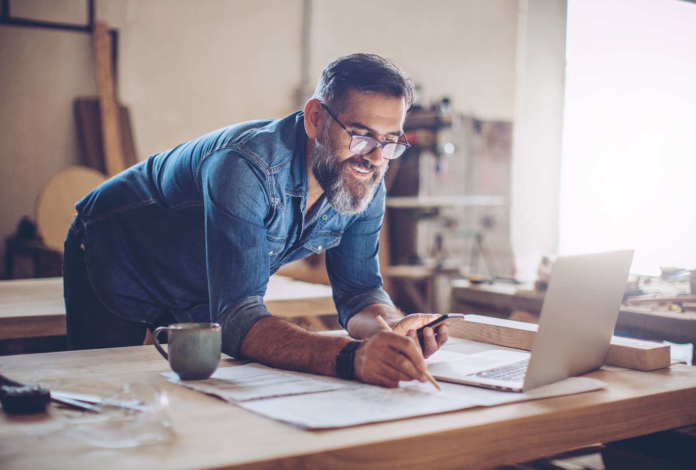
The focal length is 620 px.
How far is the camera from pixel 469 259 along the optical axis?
7281mm

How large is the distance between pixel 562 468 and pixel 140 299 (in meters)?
1.23

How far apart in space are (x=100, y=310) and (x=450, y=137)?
5.36m

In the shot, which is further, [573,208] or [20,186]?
[573,208]

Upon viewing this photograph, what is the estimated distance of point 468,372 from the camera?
119cm

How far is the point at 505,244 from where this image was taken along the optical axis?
7.37m

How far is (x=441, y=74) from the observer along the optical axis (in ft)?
23.6

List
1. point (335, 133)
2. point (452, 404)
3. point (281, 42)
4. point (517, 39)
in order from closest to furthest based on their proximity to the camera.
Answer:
point (452, 404)
point (335, 133)
point (281, 42)
point (517, 39)

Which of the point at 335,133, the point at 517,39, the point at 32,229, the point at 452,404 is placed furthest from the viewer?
the point at 517,39

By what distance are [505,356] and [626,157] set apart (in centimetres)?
485

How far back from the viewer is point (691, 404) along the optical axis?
1.16 meters

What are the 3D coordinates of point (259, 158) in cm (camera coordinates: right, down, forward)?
(-21, -18, 145)

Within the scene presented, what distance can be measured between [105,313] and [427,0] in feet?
20.5

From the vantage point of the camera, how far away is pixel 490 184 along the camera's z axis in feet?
23.7

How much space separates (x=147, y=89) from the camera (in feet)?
18.0

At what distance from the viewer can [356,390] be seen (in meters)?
1.06

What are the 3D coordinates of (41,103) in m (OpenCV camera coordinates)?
(-2.53, -1.08, 5.10)

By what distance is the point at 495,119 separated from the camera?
725cm

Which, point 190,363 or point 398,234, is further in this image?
point 398,234

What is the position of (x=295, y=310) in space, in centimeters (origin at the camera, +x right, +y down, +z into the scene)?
(-18, 27, 217)

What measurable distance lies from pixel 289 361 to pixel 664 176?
4926 millimetres

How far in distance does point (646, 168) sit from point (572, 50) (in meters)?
1.59
